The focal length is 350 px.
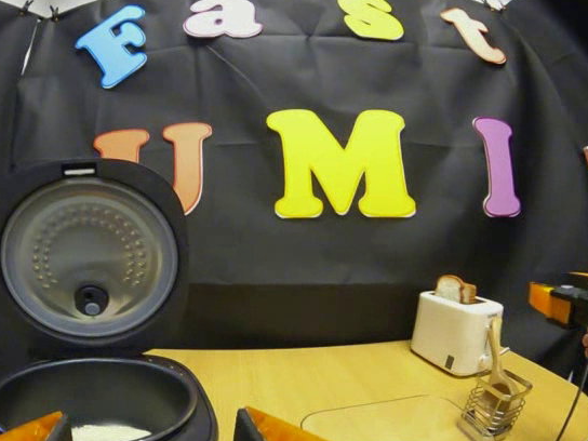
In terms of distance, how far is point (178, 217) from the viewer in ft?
1.061

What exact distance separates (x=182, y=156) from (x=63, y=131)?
36.0cm

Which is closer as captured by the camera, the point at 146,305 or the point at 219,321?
the point at 146,305

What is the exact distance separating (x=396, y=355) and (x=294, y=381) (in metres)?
0.280

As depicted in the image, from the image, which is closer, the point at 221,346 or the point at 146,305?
the point at 146,305

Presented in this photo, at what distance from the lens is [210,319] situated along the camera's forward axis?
75.2 centimetres

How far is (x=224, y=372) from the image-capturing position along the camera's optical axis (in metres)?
0.614

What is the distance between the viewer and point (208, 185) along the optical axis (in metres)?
0.772

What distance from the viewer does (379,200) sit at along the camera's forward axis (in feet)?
2.554

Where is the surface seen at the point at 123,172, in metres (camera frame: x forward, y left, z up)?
(0.288, 0.153, 0.055)

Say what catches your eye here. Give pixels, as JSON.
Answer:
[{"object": "clear tray", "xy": [391, 427]}]

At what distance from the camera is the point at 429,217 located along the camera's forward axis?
0.783 m

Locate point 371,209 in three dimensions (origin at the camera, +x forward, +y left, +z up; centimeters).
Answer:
(78.0, -18.0, 3.3)

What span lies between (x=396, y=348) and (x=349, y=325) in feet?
0.453

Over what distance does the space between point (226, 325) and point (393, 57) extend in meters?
0.895

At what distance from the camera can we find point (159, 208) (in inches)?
12.33

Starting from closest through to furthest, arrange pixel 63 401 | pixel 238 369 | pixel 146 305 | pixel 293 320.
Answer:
pixel 63 401, pixel 146 305, pixel 238 369, pixel 293 320

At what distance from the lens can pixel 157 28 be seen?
2.667 ft
